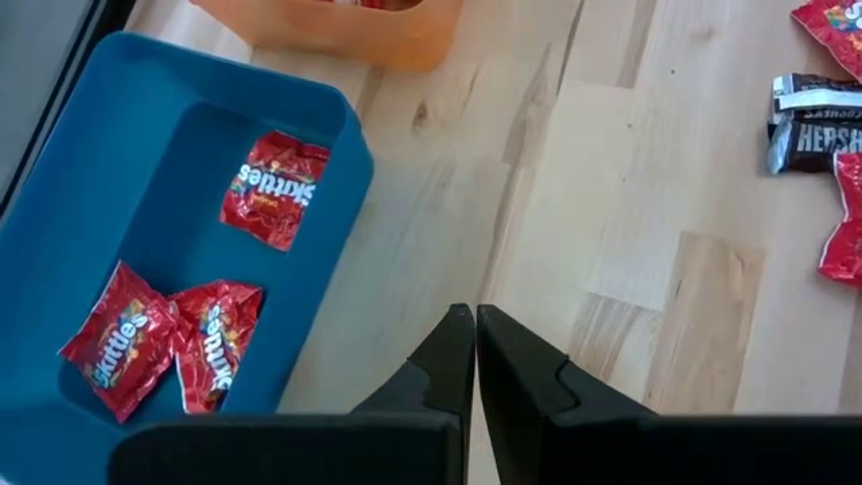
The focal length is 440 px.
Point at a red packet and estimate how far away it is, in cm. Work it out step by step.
Position in the image: (124, 342)
Endpoints: (92, 385), (158, 294)
Size in the image = √((158 − 92)² + (385 − 294)²) = 112 px
Physical size ≈ 7.8 cm
Depth = focal length × physical size ÷ size in the image = 440 × 7.8 ÷ 112 = 30.6 cm
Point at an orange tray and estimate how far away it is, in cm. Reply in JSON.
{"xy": [399, 39], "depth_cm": 26.4}
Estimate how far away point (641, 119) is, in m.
0.261
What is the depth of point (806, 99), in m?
0.235
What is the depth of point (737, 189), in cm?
24.3
